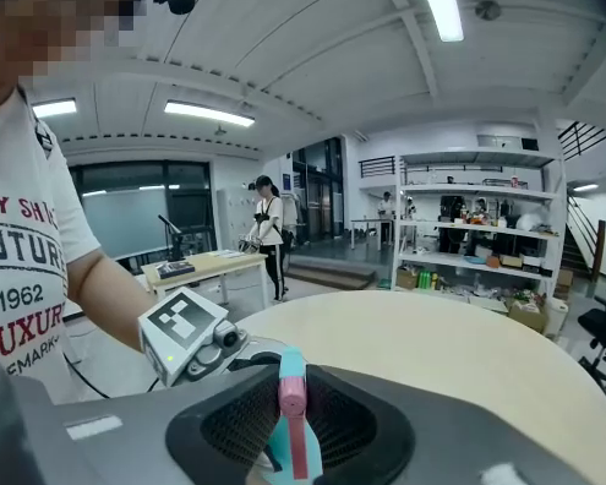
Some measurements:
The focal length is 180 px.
1. Need the closer of the spot at pixel 130,249 and the spot at pixel 279,147 to the camera.
The spot at pixel 130,249
2. I need to know: is the spot at pixel 243,227 over 200 centimeters from the camera?
Yes
3. If I'm looking through this camera, how far away is the spot at pixel 163,118?
218 centimeters
4. So how far away from us is the spot at pixel 127,199 in this picture?
273 centimeters
5. What's the as-the-crow-flies distance from the spot at pixel 243,227 to the spot at pixel 191,140?
205 centimeters
6. I want to know how far the spot at pixel 163,118 is from the spot at pixel 296,141.
240 centimeters
